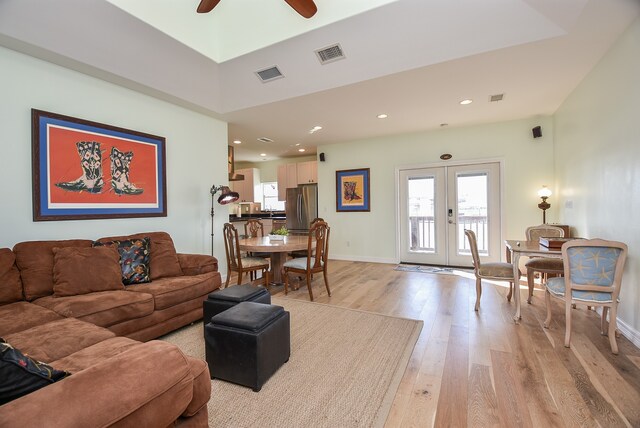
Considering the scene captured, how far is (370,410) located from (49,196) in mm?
3361

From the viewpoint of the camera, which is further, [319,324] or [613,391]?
[319,324]

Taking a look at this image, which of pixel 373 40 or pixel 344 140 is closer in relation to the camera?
pixel 373 40

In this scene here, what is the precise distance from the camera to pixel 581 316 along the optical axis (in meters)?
2.95

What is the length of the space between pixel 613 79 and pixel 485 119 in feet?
7.17

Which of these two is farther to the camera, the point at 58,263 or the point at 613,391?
the point at 58,263

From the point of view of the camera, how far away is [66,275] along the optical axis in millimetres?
2383

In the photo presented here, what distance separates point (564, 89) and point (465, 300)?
3.01m

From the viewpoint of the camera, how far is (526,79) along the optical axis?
3391 millimetres

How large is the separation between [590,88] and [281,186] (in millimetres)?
5988

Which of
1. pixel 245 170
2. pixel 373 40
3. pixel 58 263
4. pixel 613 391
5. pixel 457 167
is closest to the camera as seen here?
pixel 613 391

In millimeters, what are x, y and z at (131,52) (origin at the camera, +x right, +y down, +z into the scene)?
(-1947, -1668, 2949)

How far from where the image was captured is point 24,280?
7.59ft

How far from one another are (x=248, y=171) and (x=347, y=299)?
582 centimetres

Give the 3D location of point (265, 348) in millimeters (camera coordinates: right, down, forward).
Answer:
(-361, 891, 1891)

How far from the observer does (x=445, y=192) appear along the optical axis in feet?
17.9

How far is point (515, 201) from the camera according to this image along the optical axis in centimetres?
493

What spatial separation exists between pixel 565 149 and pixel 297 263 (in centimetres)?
416

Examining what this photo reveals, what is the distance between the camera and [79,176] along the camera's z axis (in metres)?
2.95

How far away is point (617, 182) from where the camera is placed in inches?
105

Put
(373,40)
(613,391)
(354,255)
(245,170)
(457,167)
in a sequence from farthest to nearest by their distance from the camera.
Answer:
(245,170) > (354,255) > (457,167) > (373,40) > (613,391)

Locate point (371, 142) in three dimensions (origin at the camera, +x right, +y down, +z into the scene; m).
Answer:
(1.11, -1.54, 6.14)

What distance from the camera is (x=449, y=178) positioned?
5.44 metres
